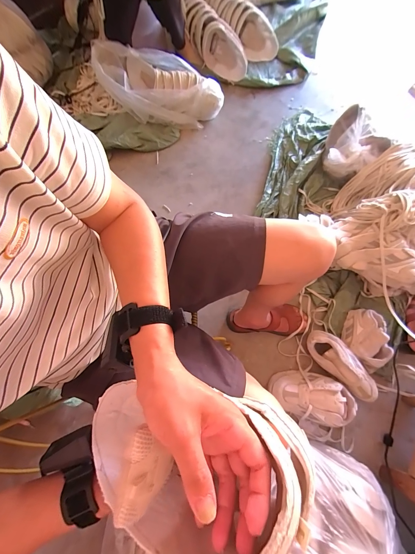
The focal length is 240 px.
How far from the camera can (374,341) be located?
0.767 meters

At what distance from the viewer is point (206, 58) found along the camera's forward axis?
3.522 feet

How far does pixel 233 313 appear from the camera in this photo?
0.840 meters

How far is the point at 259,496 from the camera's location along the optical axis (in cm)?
18.9

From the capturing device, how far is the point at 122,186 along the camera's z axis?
0.319 metres

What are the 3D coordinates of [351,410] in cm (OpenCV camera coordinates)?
(42.1, 38.9, 70.5)

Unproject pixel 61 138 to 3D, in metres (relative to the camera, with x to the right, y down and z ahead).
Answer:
(-0.132, -0.125, 0.218)

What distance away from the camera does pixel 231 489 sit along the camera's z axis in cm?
21.5

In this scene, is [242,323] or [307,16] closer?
[242,323]

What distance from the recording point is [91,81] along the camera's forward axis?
971 millimetres

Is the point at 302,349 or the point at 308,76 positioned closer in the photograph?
the point at 302,349

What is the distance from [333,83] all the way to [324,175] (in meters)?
0.460

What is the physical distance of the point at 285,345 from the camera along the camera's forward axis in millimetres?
839

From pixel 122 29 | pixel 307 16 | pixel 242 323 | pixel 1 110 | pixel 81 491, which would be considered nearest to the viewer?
pixel 1 110

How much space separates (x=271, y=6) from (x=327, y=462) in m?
1.679

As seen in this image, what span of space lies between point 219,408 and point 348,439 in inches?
31.52

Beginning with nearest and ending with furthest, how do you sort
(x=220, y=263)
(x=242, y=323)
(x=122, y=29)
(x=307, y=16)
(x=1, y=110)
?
(x=1, y=110)
(x=220, y=263)
(x=242, y=323)
(x=122, y=29)
(x=307, y=16)

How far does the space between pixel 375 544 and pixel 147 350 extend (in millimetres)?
622

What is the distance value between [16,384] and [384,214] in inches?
34.95

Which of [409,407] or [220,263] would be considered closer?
[220,263]

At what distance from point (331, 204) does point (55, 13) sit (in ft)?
4.642

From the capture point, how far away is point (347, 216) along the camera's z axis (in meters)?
0.788

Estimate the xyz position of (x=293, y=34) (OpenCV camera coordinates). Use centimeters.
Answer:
(37.2, -105.3, 104.9)
